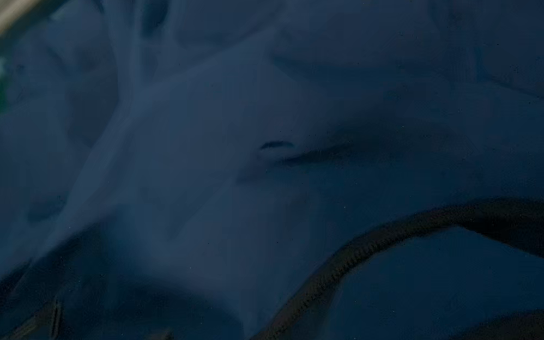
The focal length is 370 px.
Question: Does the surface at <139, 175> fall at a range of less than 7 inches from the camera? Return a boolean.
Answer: false

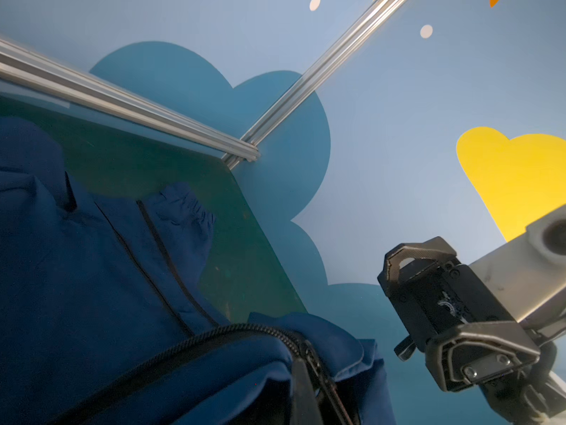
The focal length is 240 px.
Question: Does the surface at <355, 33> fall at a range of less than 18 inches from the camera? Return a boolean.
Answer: false

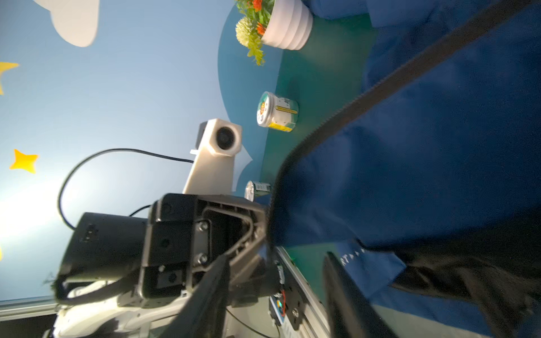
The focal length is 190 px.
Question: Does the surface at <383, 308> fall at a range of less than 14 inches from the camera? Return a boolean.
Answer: true

